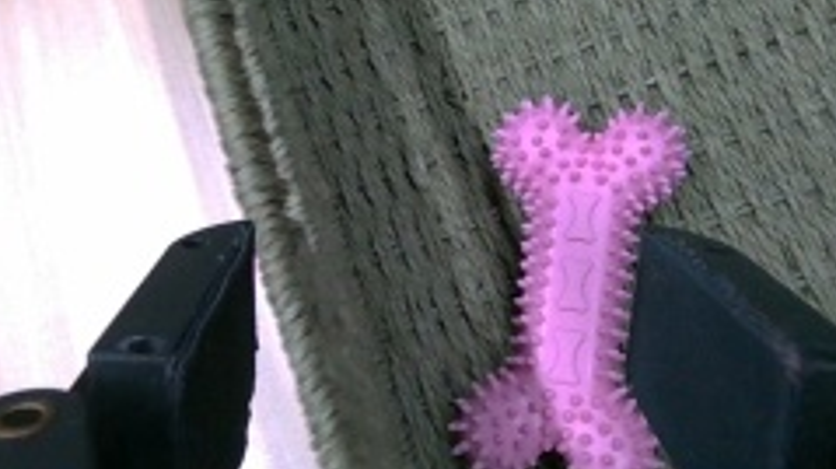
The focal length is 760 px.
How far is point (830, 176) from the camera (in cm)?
24.0
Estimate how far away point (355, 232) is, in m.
0.261
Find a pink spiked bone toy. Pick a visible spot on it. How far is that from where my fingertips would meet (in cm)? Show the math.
Where the fingertips would meet: pixel (429, 264), depth: about 11.2 cm
Pink spiked bone toy: pixel (575, 302), depth: about 21.5 cm
Forward = object depth - fingertip depth = 21.5 - 11.2 = 10.3 cm
Right of the fingertips: about 4.9 cm
Down from the fingertips: about 1.7 cm
Total distance = sqrt(forward^2 + right^2 + down^2) = sqrt(10.3^2 + 4.9^2 + 1.7^2) = 11.5 cm
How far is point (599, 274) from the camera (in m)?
0.217
